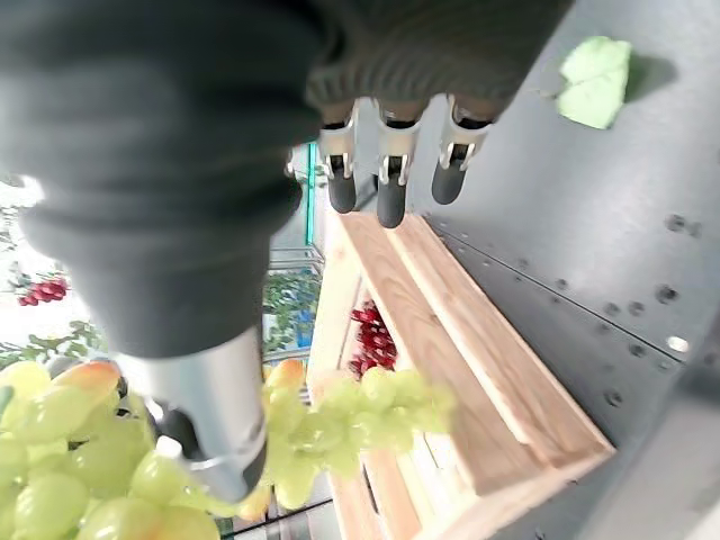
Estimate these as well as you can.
Does pixel 459,363 lie farther from the camera than pixel 164,153?
(1) Yes
(2) No
=> 1
Find the depth of pixel 47,519.
(1) 323 mm
(2) 66 mm
(3) 112 mm
(4) 190 mm
=> 3
distance from camera to pixel 605,35?
(1) 178 mm
(2) 275 mm
(3) 74 mm
(4) 115 mm
=> 2
What depth would a depth sensor at the camera report for pixel 628,356?
(1) 262 mm
(2) 81 mm
(3) 120 mm
(4) 178 mm
=> 1
what's the real distance pixel 164,153 to pixel 628,356
(1) 609 mm
(2) 326 mm
(3) 174 mm
=> 2
